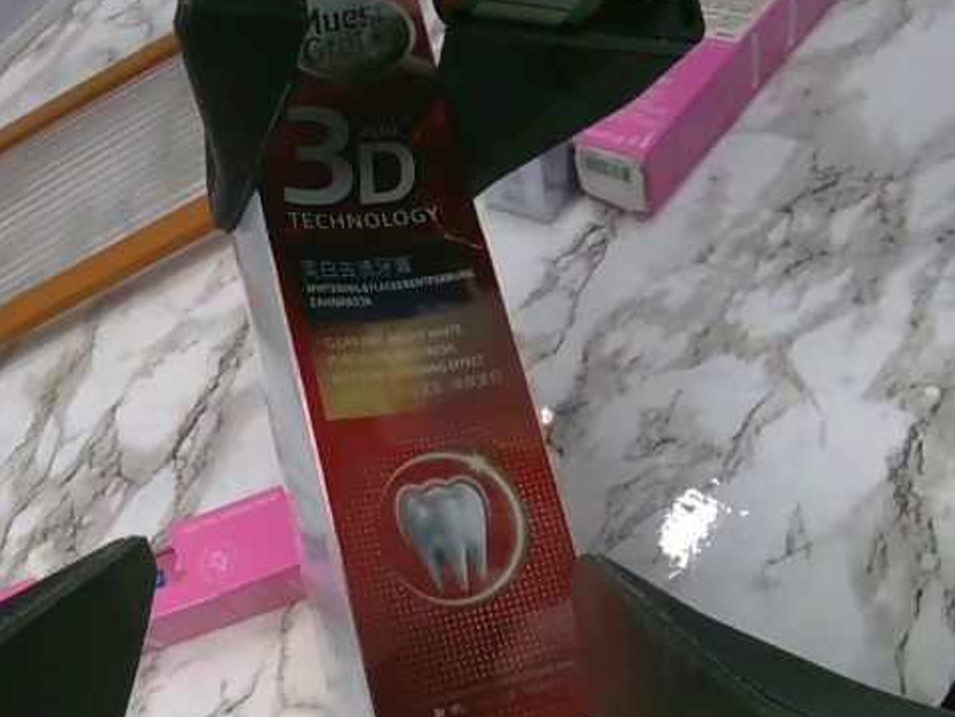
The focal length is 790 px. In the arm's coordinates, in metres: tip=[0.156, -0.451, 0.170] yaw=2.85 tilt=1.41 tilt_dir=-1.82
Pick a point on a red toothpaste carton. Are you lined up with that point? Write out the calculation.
Red toothpaste carton: pixel (435, 543)
Where the gripper would land if it went straight down: (370, 599)
Error right in the picture: about 0.013 m
Error up in the picture: about 0.013 m
Picture right, in the arm's axes = (cos(yaw), sin(yaw)) = (cos(2.85), sin(2.85)) = (-0.958, 0.287)
Picture up, in the arm's axes = (-sin(yaw), cos(yaw)) = (-0.287, -0.958)
Move = error right * picture right + error up * picture up = 0.013 * (-0.958, 0.287) + 0.013 * (-0.287, -0.958) = (-0.016, -0.009) m
Target = tip + move = (0.156, -0.451) + (-0.016, -0.009) = (0.140, -0.460) m
Distance to move = sqrt((-0.016)^2 + (-0.009)^2) = 0.018 m
Lined up (within 0.02 m)? 0.018 < 0.02, so yes
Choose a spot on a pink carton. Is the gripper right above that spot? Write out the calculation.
Pink carton: pixel (227, 559)
Where the gripper would land if it went straight down: (370, 599)
Error right in the picture: about -0.089 m
Error up in the picture: about 0.065 m
Picture right, in the arm's axes = (cos(yaw), sin(yaw)) = (cos(2.85), sin(2.85)) = (-0.958, 0.287)
Picture up, in the arm's axes = (-sin(yaw), cos(yaw)) = (-0.287, -0.958)
Move = error right * picture right + error up * picture up = -0.089 * (-0.958, 0.287) + 0.065 * (-0.287, -0.958) = (0.067, -0.088) m
Target = tip + move = (0.156, -0.451) + (0.067, -0.088) = (0.223, -0.539) m
Distance to move = sqrt(0.067^2 + (-0.088)^2) = 0.111 m
Lined up (within 0.02 m)? 0.111 >= 0.02, so no
